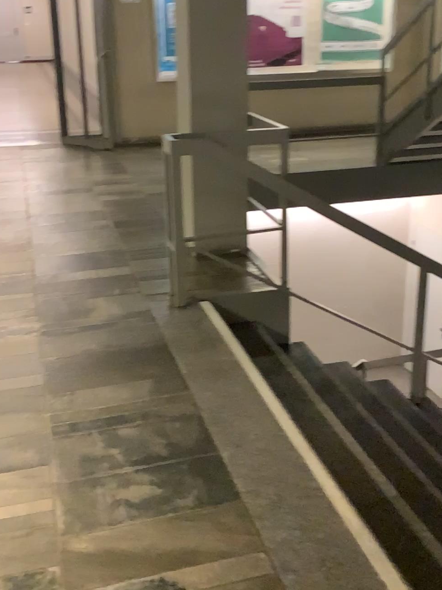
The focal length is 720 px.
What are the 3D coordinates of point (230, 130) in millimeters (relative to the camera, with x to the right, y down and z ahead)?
(59, -1012, 4376)

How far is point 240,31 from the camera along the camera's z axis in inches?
165

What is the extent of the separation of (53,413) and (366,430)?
141 centimetres

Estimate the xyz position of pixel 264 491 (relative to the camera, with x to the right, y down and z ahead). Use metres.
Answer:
(0.14, 0.64, 2.40)

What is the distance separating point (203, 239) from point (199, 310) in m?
0.72

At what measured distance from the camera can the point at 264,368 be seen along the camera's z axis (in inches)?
136

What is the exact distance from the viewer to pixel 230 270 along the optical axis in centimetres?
434

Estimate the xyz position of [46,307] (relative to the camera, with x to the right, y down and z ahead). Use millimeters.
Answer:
(-926, 65, 3852)

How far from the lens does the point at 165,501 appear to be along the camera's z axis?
2.36 m

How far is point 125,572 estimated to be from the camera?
6.79 ft

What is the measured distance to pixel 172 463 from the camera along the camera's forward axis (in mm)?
2543

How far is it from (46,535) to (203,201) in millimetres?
2564

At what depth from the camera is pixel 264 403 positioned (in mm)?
2942

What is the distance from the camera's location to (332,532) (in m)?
2.23

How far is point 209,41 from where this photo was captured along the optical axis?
13.8ft

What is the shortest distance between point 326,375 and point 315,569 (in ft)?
6.16
